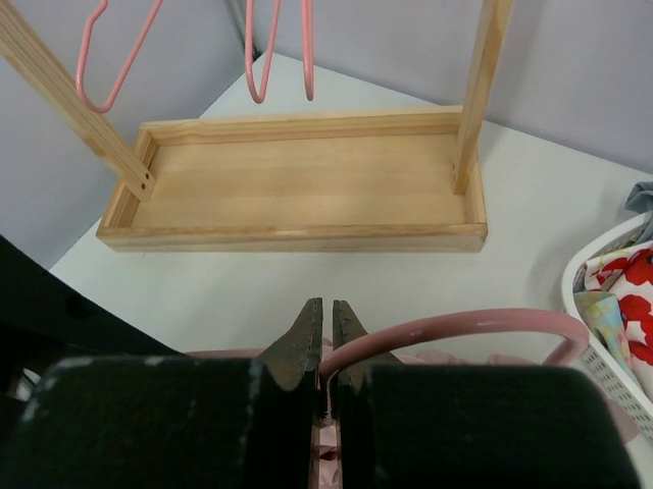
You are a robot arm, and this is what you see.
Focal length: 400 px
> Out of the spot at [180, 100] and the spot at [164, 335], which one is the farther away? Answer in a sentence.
Of the spot at [180, 100] and the spot at [164, 335], the one farther from the camera is the spot at [180, 100].
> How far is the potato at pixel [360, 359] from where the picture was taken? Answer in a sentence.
I can't see the potato here.
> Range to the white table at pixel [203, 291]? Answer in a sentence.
The range from the camera to the white table at pixel [203, 291] is 57.5 cm.
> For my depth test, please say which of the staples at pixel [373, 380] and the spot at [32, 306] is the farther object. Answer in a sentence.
I can't see the staples here.
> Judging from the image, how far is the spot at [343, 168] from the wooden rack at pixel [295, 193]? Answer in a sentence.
The estimated distance from the wooden rack at pixel [295, 193] to the spot at [343, 168] is 8.6 cm.
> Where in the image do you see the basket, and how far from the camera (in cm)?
[612, 379], 39.9 cm
